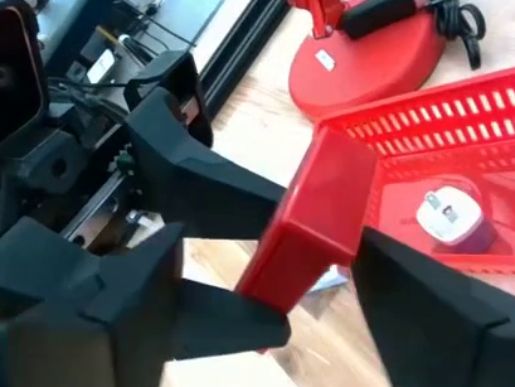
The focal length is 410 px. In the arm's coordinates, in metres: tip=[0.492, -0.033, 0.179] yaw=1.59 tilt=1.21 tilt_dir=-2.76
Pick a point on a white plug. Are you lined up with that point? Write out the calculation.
White plug: pixel (450, 213)
Where the gripper would land if lowered straight down: (493, 376)
Error right in the image ~ 0.018 m, ignoring height (the point only appears left of the landing spot because of the viewpoint)
Error up in the image ~ 0.075 m
Image right, in the arm's axes = (cos(yaw), sin(yaw)) = (cos(1.59), sin(1.59)) = (-0.019, 1.000)
Image up, in the arm's axes = (-sin(yaw), cos(yaw)) = (-1.000, -0.019)
Move = error right * image right + error up * image up = 0.018 * (-0.019, 1.000) + 0.075 * (-1.000, -0.019) = (-0.075, 0.017) m
Target = tip + move = (0.492, -0.033) + (-0.075, 0.017) = (0.417, -0.016) m
Distance to move = sqrt((-0.075)**2 + 0.017**2) = 0.077 m
Lined up (within 0.02 m)? 0.077 >= 0.02, so no
